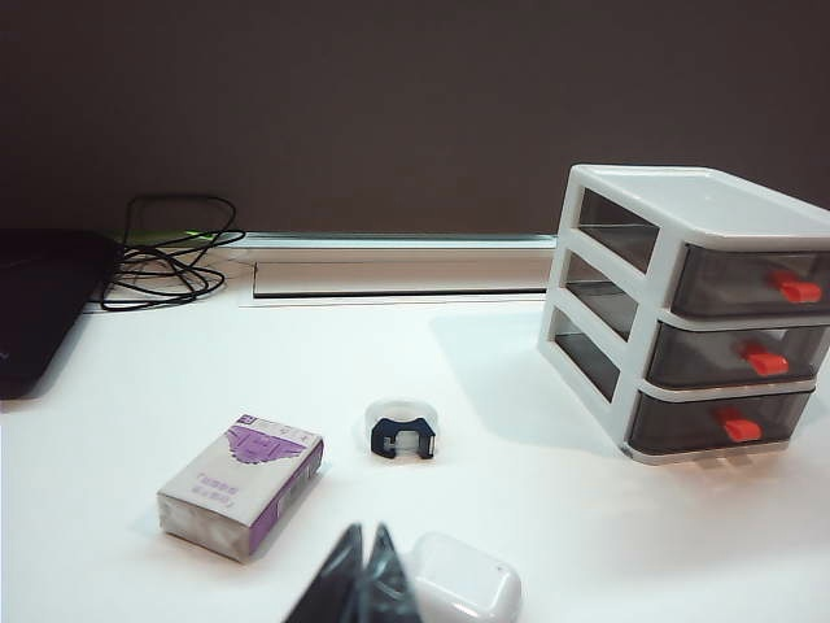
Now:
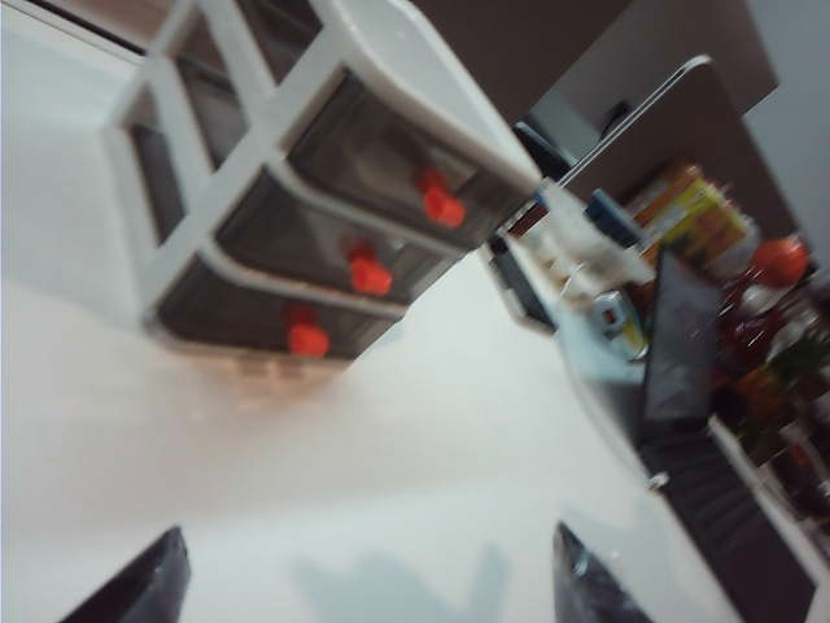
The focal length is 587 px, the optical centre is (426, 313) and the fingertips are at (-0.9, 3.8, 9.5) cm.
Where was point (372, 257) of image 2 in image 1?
[762, 350]
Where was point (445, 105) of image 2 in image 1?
[766, 226]
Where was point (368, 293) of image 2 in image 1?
[773, 378]
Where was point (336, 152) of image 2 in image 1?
[702, 293]
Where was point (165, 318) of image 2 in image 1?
[634, 444]
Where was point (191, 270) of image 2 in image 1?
[640, 402]
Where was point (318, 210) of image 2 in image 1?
[707, 333]
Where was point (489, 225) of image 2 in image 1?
out of view
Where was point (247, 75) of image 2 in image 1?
[621, 276]
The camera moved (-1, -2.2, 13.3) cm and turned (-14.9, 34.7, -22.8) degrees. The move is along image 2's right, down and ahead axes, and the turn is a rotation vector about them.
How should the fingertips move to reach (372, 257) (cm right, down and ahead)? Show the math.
Same point in image 1: (762, 350)
Lens distortion: small, but the shift is too small to rely on once the turn is undone
Depth: about 28.4 cm
Right of the camera = (x - centre x) * depth / focal length = (372 - 426) * 28.4 / 587 = -2.6 cm
Down from the camera = (y - centre y) * depth / focal length = (257 - 313) * 28.4 / 587 = -2.7 cm
From the fingertips = (right, down, depth) - fingertips = (-2.6, -2.7, 28.4) - (-0.9, 3.8, 9.5) = (-1.7, -6.5, 18.9) cm
Between the fingers? no
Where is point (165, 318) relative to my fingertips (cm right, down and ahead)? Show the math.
Same point in image 1: (634, 444)
Lens distortion: small
With the camera's turn undone = (634, 444) rotated by (14.9, -34.7, 22.8) degrees = (239, 285)
Disparity in x = 239 - 165 = 74 px
Pixels from centre = 239 - 426 = -187 px
Depth = (focal length * move right - pixels from centre * move ahead) / disparity = (587 * (-1) - (-187) * 13.3) / 74 = (-587 - (-2487.1)) / 74 = 1900.1 / 74 = 25.7 cm
Right of the camera = (x - centre x) * depth / focal length = (165 - 426) * 25.7 / 587 = -11.4 cm
Down from the camera = (y - centre y) * depth / focal length = (318 - 313) * 25.7 / 587 = 0.2 cm
From the fingertips = (right, down, depth) - fingertips = (-11.4, 0.2, 25.7) - (-0.9, 3.8, 9.5) = (-10.5, -3.6, 16.2) cm
Between the fingers? no
